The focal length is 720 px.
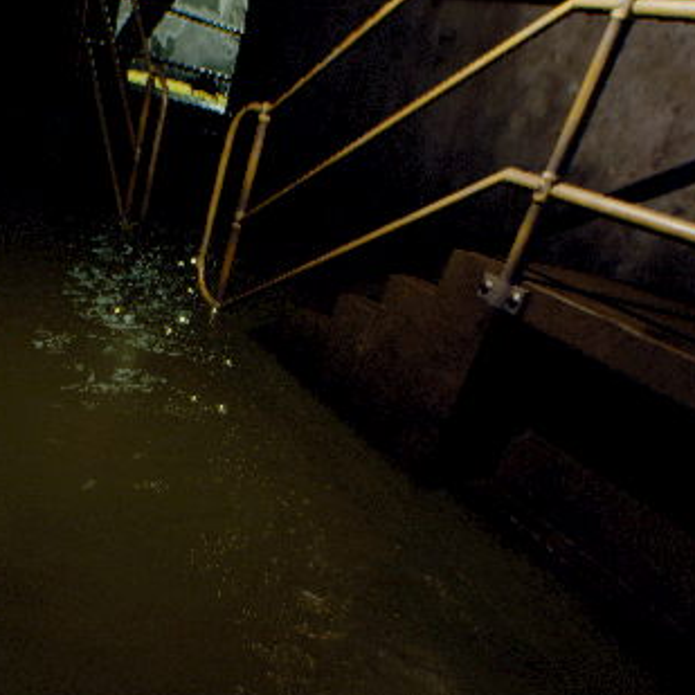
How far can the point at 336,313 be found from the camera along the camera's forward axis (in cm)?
304

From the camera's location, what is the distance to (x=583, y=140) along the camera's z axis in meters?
3.95

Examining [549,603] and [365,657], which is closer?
[365,657]

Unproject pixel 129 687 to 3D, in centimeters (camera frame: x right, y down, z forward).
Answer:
(-51, 80, 154)

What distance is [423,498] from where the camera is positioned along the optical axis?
2629mm

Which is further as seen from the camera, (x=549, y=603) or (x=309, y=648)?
(x=549, y=603)

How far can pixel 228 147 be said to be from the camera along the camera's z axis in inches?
151

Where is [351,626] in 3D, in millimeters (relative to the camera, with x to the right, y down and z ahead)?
(11, 824, 2058)

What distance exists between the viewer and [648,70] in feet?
12.2

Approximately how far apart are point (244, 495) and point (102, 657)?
1.00 metres

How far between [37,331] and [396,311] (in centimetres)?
178

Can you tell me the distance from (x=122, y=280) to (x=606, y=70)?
3216 mm

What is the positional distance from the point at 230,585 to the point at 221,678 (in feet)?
1.24

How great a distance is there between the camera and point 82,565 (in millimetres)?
1886

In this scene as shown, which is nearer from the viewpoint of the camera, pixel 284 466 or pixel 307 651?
pixel 307 651

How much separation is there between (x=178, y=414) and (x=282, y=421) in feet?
1.52

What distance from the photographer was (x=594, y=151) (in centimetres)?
389

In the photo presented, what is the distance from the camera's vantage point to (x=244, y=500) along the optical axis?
2.52m

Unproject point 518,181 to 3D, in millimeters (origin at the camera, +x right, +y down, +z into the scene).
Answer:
(476, -469, 2344)

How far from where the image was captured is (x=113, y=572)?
1.91 metres

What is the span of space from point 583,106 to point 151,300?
2857mm

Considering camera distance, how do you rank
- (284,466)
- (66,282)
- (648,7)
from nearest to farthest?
(648,7) < (284,466) < (66,282)

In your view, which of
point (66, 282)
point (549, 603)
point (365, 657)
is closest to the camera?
point (365, 657)
